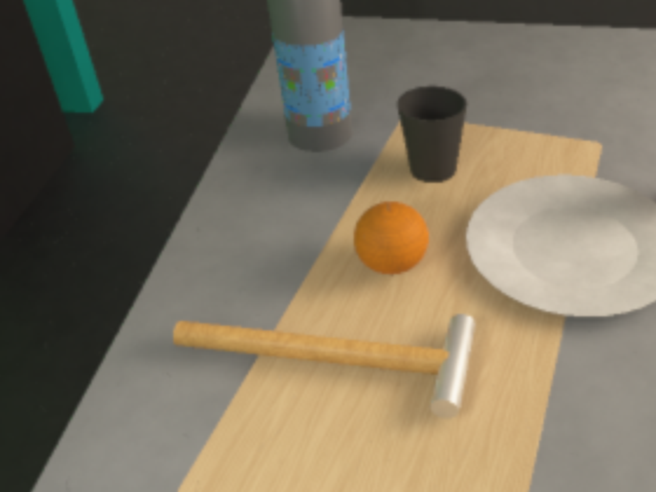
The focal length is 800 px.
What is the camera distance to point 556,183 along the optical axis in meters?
0.975

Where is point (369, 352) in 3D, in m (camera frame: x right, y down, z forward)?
(0.040, 0.102, 0.782)

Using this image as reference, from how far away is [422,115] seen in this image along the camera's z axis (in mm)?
1031

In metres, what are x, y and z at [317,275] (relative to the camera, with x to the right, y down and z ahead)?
(-0.010, 0.032, 0.910)

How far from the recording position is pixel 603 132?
1.079m

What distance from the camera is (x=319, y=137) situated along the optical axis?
1.085 metres

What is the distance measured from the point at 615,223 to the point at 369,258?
0.999ft

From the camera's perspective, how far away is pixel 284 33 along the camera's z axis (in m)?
1.001

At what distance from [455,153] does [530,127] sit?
0.558 feet

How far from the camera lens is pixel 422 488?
68.7 centimetres

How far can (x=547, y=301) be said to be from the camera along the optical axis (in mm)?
821

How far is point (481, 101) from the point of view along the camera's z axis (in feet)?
3.832

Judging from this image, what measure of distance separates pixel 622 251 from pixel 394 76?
512 millimetres
